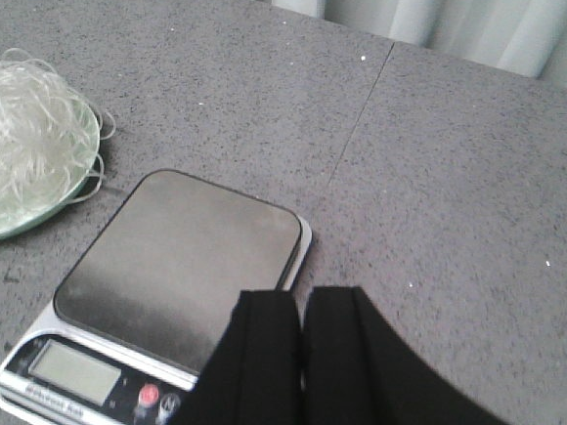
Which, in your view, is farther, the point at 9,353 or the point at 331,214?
the point at 331,214

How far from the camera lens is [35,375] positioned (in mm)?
308

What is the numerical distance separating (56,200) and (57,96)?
87 mm

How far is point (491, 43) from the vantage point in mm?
552

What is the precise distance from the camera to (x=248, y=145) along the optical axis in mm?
465

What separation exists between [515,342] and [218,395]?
34.6 centimetres

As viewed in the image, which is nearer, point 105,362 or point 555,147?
point 105,362

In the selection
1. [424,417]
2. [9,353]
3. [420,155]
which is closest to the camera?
[424,417]

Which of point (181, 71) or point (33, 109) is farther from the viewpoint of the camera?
point (181, 71)

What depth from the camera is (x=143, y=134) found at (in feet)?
1.526

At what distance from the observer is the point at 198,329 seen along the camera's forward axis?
31.7 cm

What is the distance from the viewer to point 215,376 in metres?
0.080

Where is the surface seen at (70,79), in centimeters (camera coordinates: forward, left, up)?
(50.5, 22.2, 13.9)

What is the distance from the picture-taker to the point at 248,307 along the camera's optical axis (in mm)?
101

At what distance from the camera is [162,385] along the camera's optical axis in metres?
0.308

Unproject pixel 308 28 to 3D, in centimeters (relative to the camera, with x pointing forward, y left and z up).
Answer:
(58.8, -3.1, 22.7)

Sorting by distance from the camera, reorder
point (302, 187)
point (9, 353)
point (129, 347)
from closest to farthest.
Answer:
point (129, 347) → point (9, 353) → point (302, 187)

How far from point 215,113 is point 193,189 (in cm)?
13.5

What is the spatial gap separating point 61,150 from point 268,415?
1.218 ft

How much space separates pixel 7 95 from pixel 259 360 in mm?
371

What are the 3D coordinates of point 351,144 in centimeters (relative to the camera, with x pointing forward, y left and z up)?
(47.4, -6.7, 6.8)

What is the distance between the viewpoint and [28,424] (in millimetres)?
311

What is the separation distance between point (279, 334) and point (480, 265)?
35.0 cm
